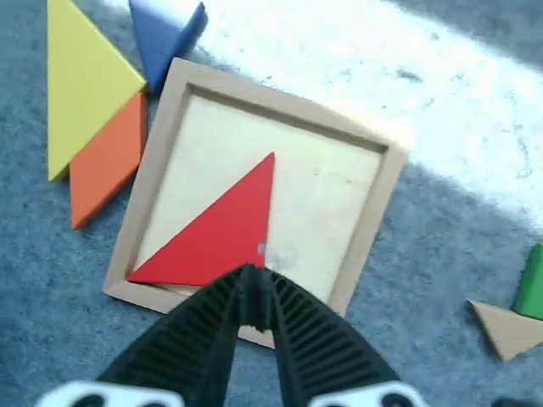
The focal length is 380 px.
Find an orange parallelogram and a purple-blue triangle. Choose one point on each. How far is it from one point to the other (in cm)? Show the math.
Orange parallelogram: pixel (106, 158), depth ≈ 18.8 cm
Purple-blue triangle: pixel (163, 36), depth ≈ 18.3 cm
Difference across the image ≈ 6.5 cm
Depth difference = 18.8 − 18.3 = 0.5 cm
Distance = √(difference across the image² + depth difference²) = √(6.5² + 0.5²) = 6.5 cm
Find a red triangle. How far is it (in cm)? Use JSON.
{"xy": [218, 230], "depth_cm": 19.1}
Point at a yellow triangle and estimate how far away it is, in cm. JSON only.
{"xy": [79, 78], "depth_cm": 18.5}
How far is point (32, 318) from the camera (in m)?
0.207
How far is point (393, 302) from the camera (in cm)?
19.6
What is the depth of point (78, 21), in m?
0.182
